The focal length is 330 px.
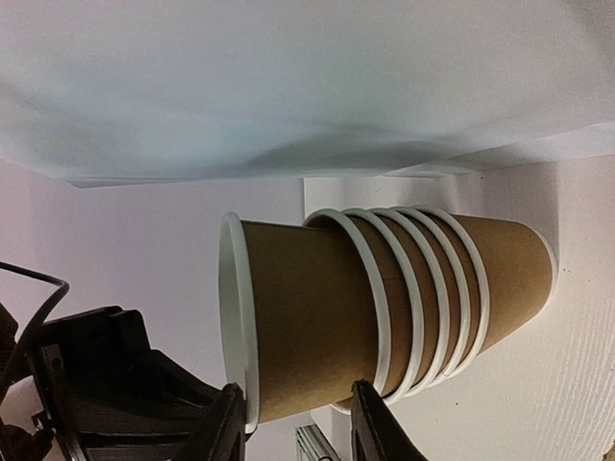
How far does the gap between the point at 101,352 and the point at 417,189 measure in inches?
10.79

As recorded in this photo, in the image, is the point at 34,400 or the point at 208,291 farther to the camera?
the point at 208,291

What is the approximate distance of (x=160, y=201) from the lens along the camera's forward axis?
504 mm

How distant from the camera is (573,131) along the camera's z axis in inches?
3.74

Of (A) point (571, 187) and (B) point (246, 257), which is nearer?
(B) point (246, 257)

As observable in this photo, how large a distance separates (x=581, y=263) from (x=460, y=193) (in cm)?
11.3

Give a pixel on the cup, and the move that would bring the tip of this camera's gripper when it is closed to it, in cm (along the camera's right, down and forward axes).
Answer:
(298, 317), offset (0.0, -2.7, 0.1)

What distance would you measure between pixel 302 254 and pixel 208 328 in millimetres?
497

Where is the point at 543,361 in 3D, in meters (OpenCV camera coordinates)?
(0.157, 0.085, 0.163)

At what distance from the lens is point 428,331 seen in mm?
111

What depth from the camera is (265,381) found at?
8.9 cm

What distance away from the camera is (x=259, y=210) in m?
0.56

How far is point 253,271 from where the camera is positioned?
0.309 ft

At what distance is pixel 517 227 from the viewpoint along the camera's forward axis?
16.1 cm

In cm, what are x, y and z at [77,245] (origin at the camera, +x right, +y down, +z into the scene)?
(-37.1, 2.4, 46.4)

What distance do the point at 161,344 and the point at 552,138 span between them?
0.59 metres

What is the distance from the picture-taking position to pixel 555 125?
0.289 ft

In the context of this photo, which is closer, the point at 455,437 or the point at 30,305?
the point at 455,437
